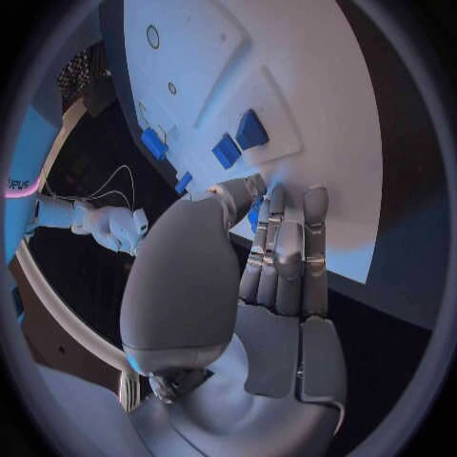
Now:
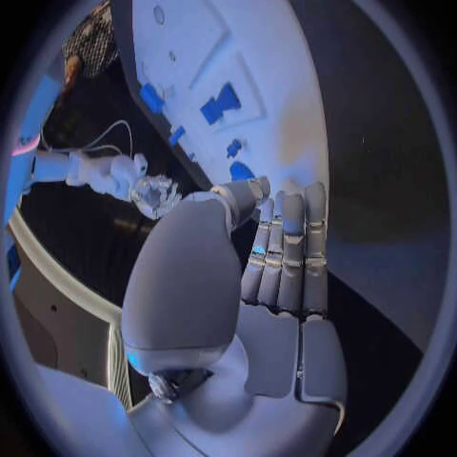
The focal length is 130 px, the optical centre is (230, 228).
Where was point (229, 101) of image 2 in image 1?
[254, 135]
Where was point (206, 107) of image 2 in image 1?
[219, 147]
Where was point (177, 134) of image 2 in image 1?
[184, 181]
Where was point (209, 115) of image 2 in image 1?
[225, 157]
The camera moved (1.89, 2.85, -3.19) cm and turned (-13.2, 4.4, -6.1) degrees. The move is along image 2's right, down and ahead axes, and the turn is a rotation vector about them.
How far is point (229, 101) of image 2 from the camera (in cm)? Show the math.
Match in image 1: (254, 135)
Lens distortion: too large to triangulate
Depth by eye ≈ 9.9 cm
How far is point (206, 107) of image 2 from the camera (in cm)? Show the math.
Match in image 1: (219, 147)
Lens distortion: too large to triangulate
Depth by eye ≈ 12.1 cm
